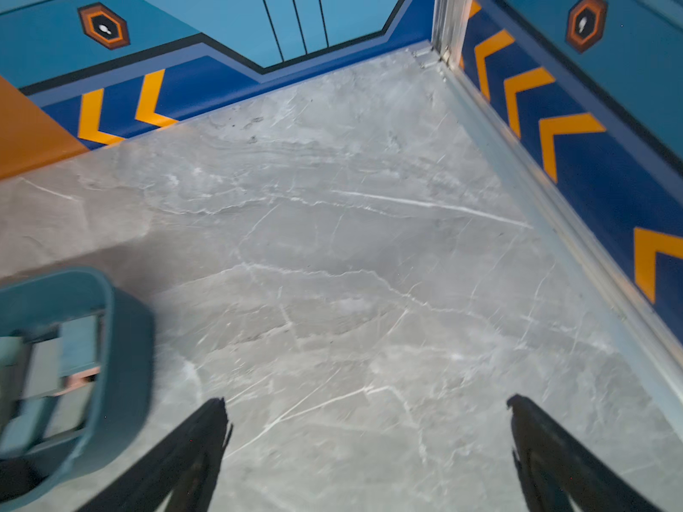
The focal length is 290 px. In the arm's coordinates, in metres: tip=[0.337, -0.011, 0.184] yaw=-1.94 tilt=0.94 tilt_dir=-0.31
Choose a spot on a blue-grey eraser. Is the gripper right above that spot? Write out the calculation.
Blue-grey eraser: pixel (77, 331)
Where the gripper would land: (386, 410)
Gap right in the image ≈ -0.277 m
Gap up in the image ≈ 0.056 m
Image right, in the arm's axes = (cos(yaw), sin(yaw)) = (cos(-1.94), sin(-1.94)) = (-0.361, -0.933)
Image up, in the arm's axes = (-sin(yaw), cos(yaw)) = (0.933, -0.361)
Move = gap right × image right + gap up × image up = -0.277 × (-0.361, -0.933) + 0.056 × (0.933, -0.361) = (0.152, 0.238) m
New position = tip + move = (0.337, -0.011) + (0.152, 0.238) = (0.489, 0.227) m
Length of the move = √(0.152² + 0.238²) = 0.282 m
Lined up (within 0.02 m)? 0.282 ≥ 0.02, so no
